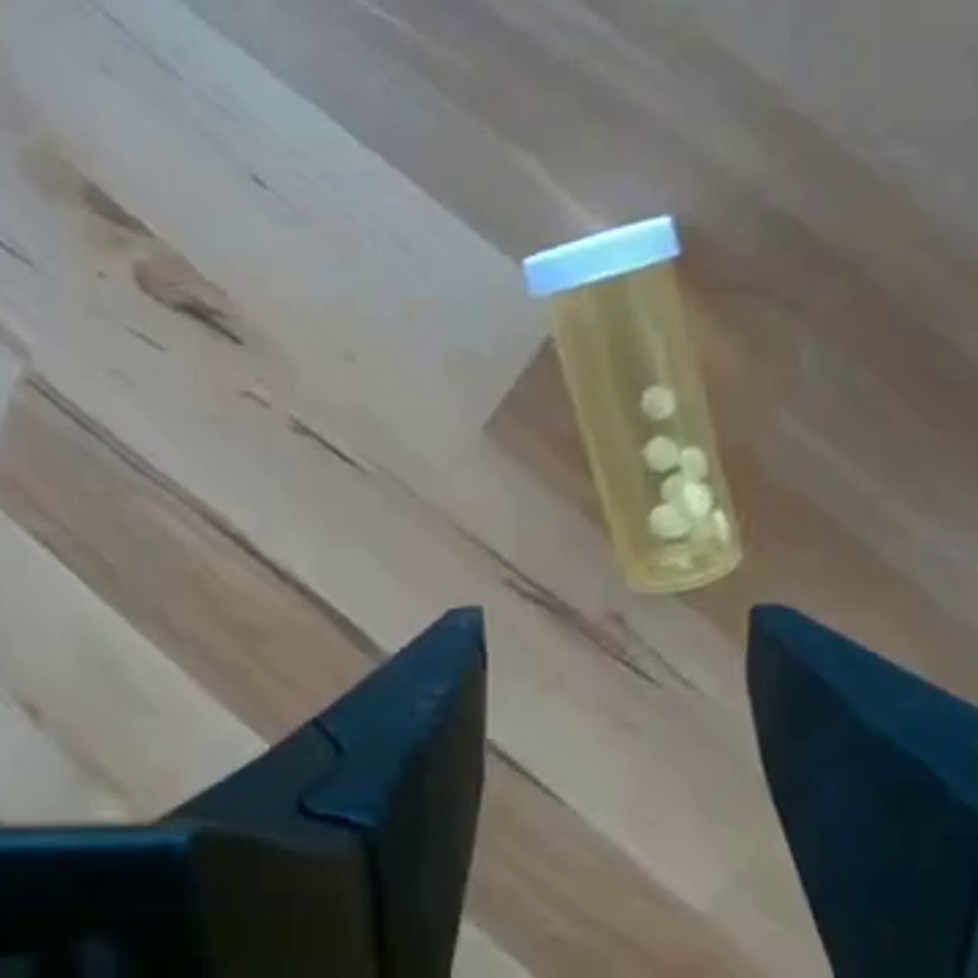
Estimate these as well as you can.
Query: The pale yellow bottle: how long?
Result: 6.9 centimeters
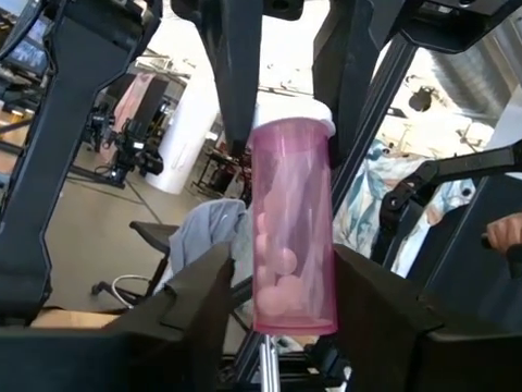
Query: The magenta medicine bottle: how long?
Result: 6.8 centimeters
